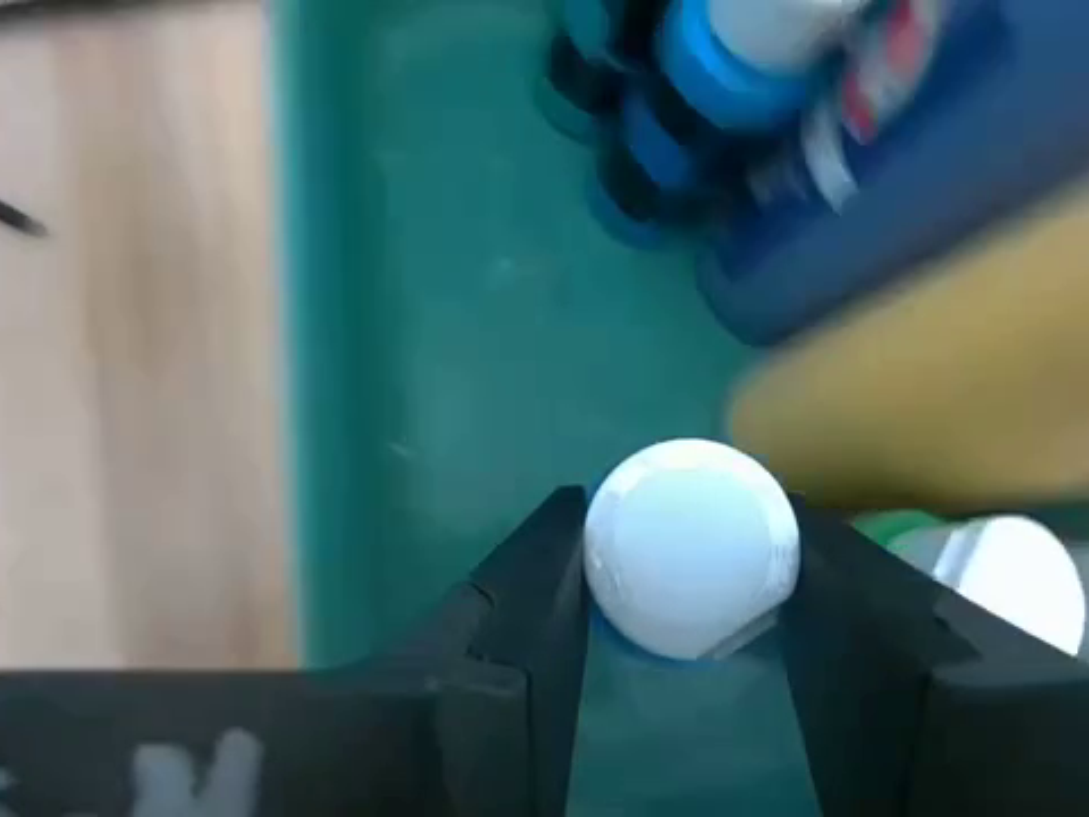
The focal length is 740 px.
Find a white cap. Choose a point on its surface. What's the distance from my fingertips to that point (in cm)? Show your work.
Where the fingertips would meet: pixel (690, 538), depth ≈ 10.9 cm
White cap: pixel (693, 534), depth ≈ 9.1 cm
Ahead = object depth − fingertip depth = 9.1 − 10.9 = -1.8 cm
Right of the fingertips ≈ -0.1 cm
Down from the fingertips ≈ -0.4 cm
Total distance = √(ahead² + right² + down²) = √((-1.8)² + (-0.1)² + (-0.4)²) = 1.8 cm
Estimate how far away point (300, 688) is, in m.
0.04
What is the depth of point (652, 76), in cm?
16.6
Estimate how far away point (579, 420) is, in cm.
20.6
